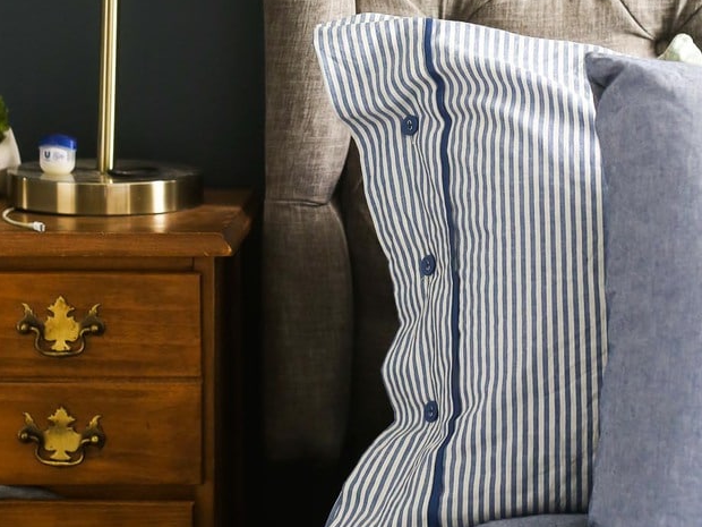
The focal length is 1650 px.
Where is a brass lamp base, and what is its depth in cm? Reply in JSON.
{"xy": [108, 189], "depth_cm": 129.0}
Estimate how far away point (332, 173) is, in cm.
136.3
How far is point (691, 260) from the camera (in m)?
0.984
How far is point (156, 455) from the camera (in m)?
1.225
